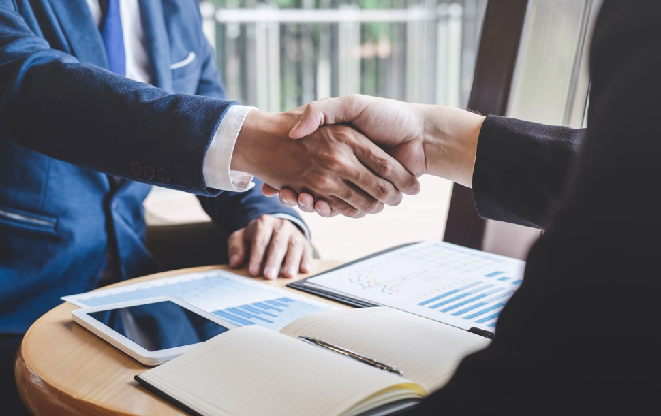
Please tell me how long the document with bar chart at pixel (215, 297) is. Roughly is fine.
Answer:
324 millimeters
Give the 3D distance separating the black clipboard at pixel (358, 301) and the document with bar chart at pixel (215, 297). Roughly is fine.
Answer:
173 millimeters
